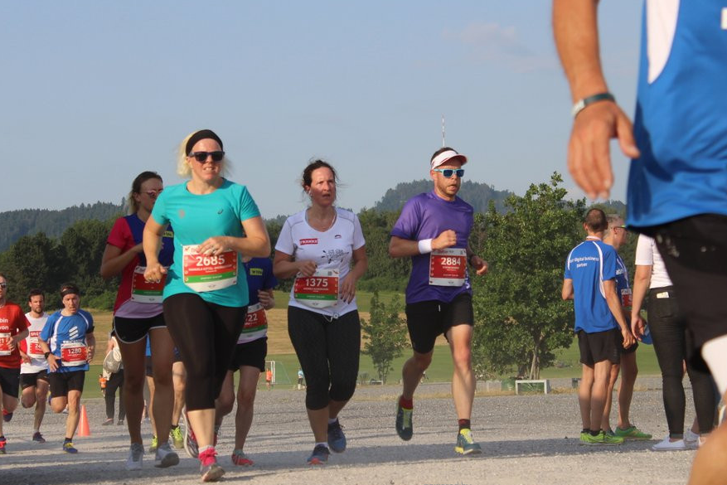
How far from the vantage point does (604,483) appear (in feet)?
25.3

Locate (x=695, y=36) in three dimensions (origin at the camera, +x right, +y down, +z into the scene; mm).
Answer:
(904, -560, 3394)

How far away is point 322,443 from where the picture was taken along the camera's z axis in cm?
1027

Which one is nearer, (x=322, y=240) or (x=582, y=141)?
(x=582, y=141)

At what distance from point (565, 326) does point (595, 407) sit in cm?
6065

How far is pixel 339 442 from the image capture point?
35.4 ft

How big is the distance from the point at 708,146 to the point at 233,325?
5.92 metres

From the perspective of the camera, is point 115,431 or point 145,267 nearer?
point 145,267

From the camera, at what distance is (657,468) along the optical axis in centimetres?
880

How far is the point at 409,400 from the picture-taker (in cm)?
1158

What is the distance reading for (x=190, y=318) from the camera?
8.66 m

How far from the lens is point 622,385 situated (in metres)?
12.6

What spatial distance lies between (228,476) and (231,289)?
139 cm

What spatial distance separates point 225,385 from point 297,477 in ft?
8.98

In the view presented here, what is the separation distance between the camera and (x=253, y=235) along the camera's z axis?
8923 mm

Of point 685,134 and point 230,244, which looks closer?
point 685,134

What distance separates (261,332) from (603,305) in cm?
344

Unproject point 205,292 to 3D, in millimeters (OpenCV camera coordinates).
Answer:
(-1109, 348, 8749)

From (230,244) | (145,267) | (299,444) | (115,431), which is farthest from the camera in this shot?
(115,431)

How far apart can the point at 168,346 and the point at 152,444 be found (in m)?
2.48

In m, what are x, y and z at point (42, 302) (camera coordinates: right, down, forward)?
(-5.21, 0.97, 20.30)

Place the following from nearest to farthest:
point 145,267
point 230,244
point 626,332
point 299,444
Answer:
point 230,244, point 145,267, point 626,332, point 299,444

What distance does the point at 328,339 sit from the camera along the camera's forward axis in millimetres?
10262
